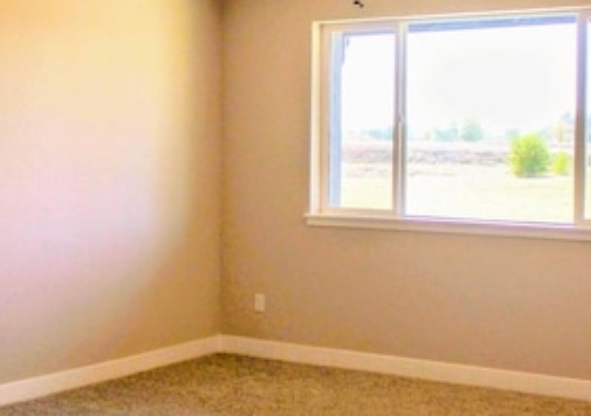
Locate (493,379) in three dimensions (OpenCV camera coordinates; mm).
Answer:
(1106, 966, 6619)

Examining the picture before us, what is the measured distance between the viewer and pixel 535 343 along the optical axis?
652cm

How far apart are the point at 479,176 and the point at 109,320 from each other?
2298 millimetres

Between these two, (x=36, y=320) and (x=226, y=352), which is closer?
(x=36, y=320)

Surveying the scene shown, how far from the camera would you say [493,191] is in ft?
22.2

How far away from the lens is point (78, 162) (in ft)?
20.7

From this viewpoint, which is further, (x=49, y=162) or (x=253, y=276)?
(x=253, y=276)

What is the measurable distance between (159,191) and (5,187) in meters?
1.31

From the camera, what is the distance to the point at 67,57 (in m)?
6.19

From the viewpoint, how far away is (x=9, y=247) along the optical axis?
231 inches

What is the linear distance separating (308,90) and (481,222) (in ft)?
4.46

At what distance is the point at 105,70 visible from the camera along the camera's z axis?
6.47m

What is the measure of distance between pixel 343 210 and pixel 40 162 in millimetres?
2030

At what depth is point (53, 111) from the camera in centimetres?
611

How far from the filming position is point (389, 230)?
6.96 meters

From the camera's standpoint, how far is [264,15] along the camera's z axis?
729 centimetres

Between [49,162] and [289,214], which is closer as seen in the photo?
[49,162]

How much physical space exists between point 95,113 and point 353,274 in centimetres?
188

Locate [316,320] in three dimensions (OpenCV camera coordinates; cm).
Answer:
(13, 70, 718)

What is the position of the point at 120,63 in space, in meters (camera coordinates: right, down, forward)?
(-1.01, -0.84, 6.58)

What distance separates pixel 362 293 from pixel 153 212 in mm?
1359
